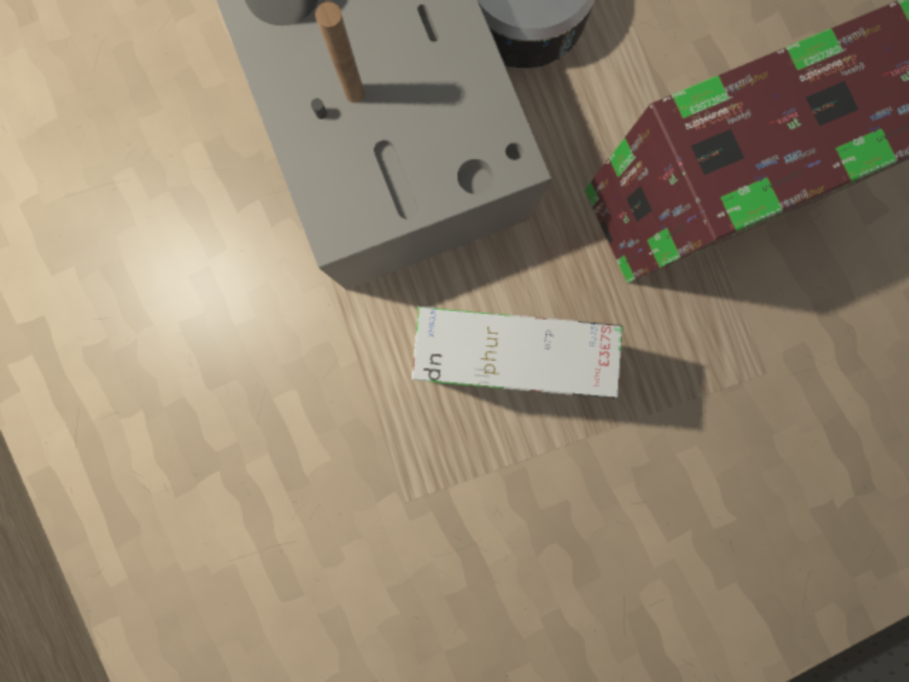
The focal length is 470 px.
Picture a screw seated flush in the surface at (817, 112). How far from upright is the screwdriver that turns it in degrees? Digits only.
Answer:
0
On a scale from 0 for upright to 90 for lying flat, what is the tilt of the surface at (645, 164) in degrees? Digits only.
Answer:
0
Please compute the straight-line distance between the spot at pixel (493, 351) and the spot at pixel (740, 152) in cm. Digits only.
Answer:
13.8
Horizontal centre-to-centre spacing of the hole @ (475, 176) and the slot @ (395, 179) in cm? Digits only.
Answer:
4.0
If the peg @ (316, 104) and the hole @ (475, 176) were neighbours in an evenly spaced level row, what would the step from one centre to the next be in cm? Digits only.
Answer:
8.4
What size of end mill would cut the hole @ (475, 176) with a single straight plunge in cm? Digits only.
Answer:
1.8
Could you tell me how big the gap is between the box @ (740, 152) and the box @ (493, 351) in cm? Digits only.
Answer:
4.4
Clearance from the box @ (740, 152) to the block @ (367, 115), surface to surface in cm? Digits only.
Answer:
4.0
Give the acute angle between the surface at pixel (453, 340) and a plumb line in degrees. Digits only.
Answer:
90
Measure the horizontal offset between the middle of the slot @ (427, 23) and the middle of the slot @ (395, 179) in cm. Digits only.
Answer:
8.4
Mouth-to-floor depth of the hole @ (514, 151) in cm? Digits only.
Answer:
1.1
